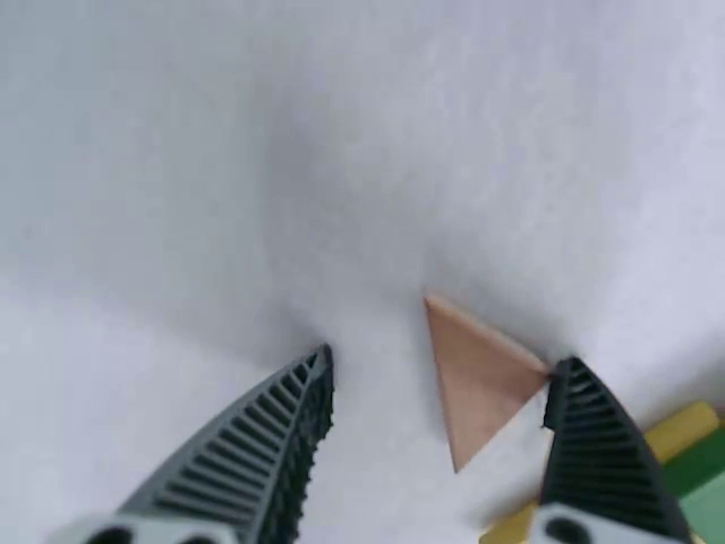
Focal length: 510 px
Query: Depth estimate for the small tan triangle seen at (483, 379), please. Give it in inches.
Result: 4.4
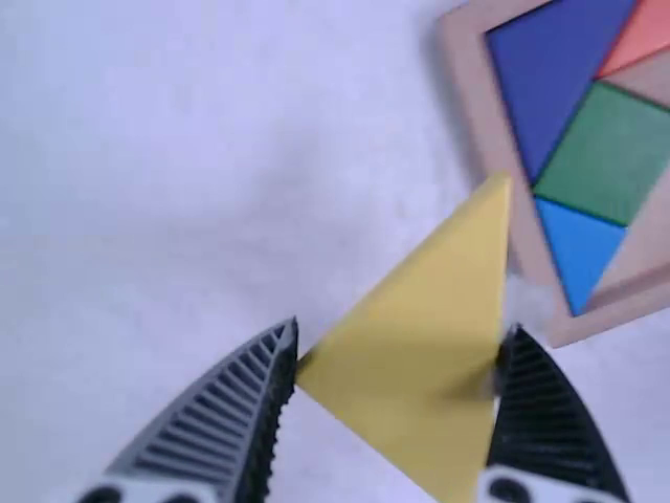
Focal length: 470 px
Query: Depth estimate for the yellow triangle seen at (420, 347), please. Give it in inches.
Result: 4.5
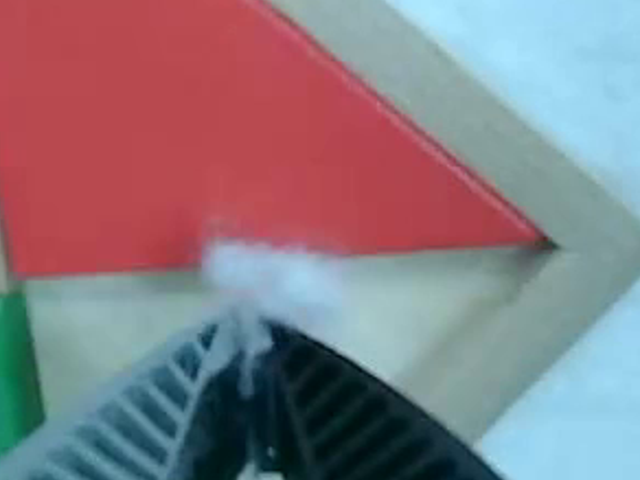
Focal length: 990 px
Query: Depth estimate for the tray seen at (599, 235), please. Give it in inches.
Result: 5.0
